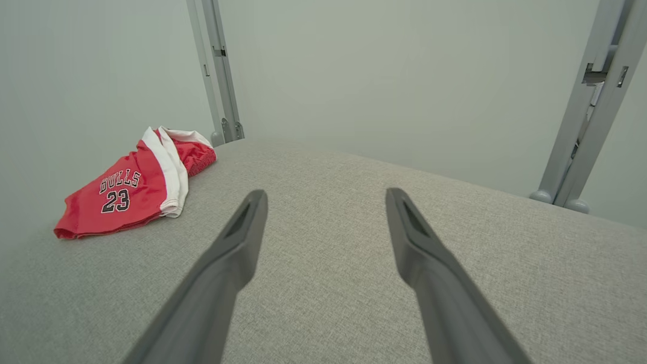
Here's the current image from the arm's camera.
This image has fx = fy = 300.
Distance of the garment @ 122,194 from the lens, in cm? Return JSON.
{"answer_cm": 39.8}
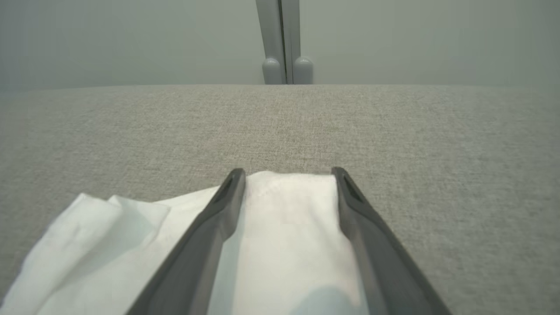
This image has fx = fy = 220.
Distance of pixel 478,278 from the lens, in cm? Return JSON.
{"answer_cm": 8.7}
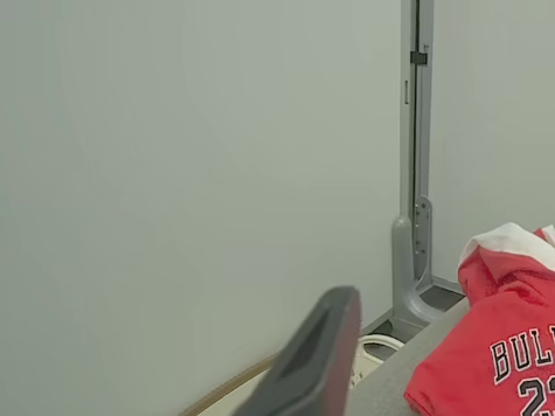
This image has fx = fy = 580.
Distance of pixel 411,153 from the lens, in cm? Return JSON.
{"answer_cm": 99.7}
